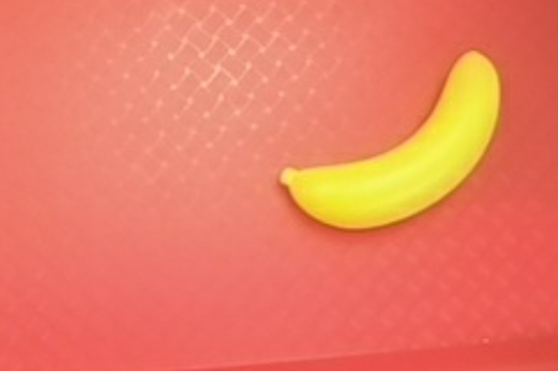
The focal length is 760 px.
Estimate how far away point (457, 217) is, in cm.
29.6
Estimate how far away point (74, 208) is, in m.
0.295
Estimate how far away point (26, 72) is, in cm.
29.8
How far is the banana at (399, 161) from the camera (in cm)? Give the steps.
Physical span ≈ 8.6 cm
Opposite edges: (314, 217), (502, 96)
Apparent span = √((502 - 314)² + (217 - 96)²) = 224 px
Distance = focal length × physical span / apparent span = 760 × 8.6 / 224 = 29.2 cm
